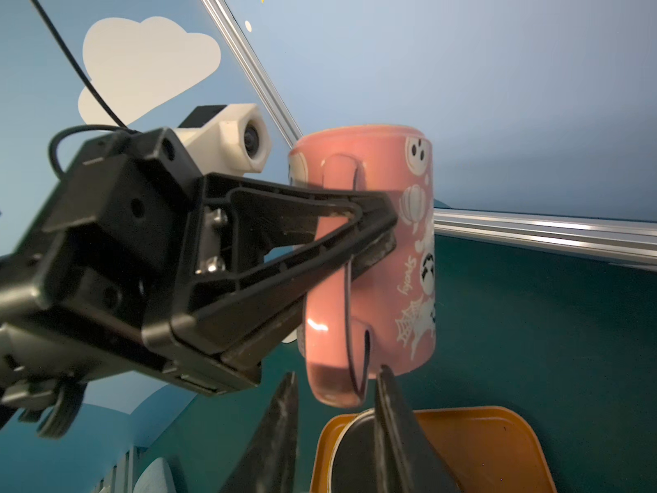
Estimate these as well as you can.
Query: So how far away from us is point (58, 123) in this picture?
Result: Looks like 487 millimeters.
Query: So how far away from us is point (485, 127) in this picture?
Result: Looks like 385 millimeters.
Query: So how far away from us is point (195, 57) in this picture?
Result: Looks like 577 millimeters.
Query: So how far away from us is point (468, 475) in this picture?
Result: Looks like 315 millimeters.
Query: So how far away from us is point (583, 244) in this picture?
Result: Looks like 347 millimeters.
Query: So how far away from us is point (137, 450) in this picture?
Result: Looks like 648 millimeters.
